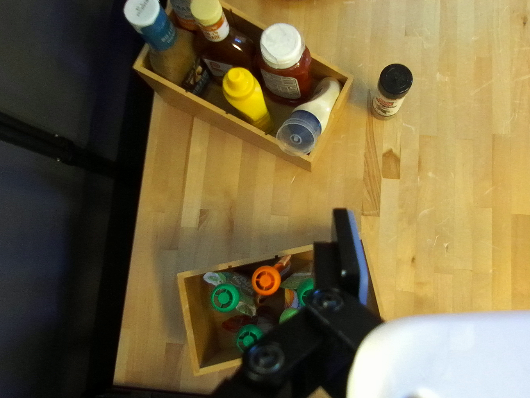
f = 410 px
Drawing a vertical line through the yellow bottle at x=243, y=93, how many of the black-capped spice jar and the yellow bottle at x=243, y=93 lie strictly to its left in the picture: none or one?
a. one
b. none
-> b
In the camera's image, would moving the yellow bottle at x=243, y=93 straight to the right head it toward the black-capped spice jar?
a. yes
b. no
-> a
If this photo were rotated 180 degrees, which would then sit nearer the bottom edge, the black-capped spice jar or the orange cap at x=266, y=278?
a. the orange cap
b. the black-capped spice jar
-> b
